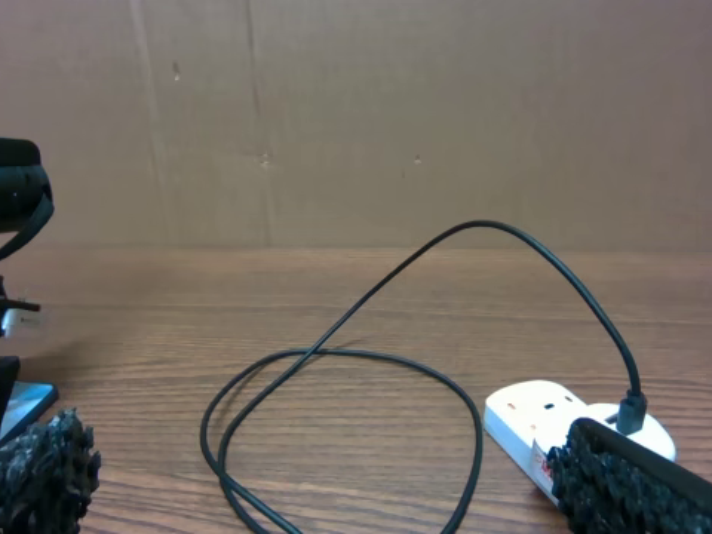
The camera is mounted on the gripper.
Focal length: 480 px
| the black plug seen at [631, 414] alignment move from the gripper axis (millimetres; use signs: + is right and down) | +156, +104 |
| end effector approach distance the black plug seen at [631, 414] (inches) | 4.9 |
